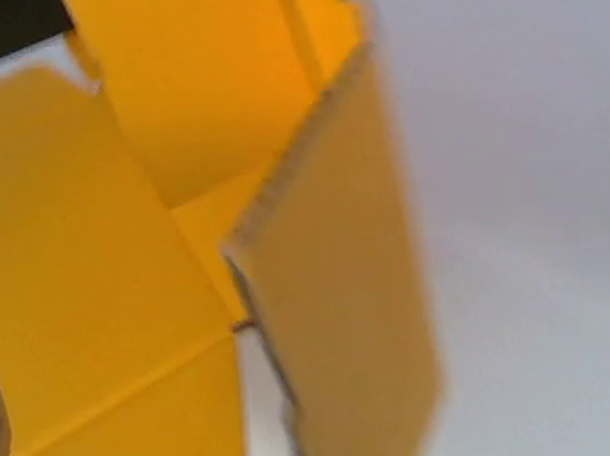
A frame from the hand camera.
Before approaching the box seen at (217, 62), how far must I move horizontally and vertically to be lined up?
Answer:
left 25 millimetres, up 32 millimetres
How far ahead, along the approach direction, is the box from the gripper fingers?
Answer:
49 millimetres
